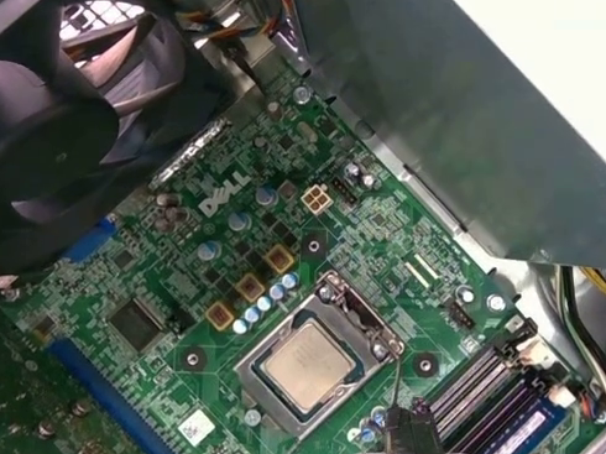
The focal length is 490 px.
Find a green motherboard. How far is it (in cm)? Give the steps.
Pixel: (261, 286)
Endpoints: (141, 418), (406, 187)
Span in the image = sqrt((406 - 141)^2 + (418 - 187)^2) = 352 px
True span ≈ 16.1 cm
Depth = focal length * true span / span in the image = 490 * 16.1 / 352 = 22.4 cm
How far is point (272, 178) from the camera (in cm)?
22.9
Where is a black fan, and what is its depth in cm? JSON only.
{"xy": [72, 137], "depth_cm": 12.6}
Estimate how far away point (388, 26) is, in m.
0.125
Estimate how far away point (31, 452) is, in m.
0.163
